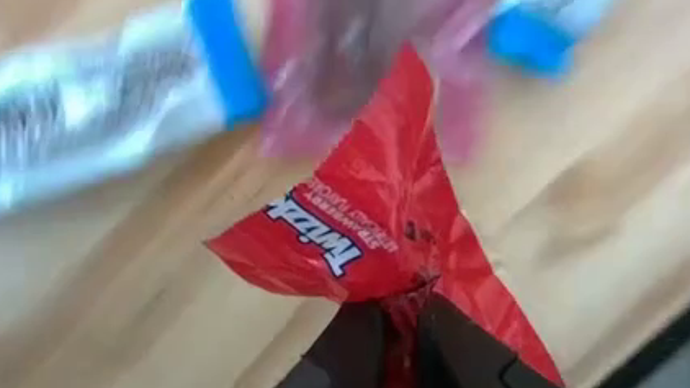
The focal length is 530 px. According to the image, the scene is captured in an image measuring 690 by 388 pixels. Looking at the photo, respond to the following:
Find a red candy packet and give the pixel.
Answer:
[363,202]

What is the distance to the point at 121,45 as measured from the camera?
126mm

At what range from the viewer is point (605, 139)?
183mm

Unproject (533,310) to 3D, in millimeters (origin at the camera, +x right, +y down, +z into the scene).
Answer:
(72, 45, 200)

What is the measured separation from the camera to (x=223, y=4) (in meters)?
0.13

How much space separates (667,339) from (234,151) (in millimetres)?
205

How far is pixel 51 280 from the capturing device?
147 millimetres

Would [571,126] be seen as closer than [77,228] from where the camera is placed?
No

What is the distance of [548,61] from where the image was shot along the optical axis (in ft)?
0.50

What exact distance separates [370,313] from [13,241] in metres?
0.11

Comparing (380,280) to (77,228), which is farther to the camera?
(77,228)

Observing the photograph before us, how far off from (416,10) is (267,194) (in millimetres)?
66

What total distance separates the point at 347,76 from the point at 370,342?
0.09m

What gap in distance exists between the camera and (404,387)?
91 mm

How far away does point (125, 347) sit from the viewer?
0.16m

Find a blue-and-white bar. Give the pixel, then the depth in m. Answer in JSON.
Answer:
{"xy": [44, 102], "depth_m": 0.126}

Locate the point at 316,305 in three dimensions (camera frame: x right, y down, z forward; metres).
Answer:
(-0.009, 0.037, 0.174)

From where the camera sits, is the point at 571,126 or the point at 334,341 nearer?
the point at 334,341

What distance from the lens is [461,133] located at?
166mm
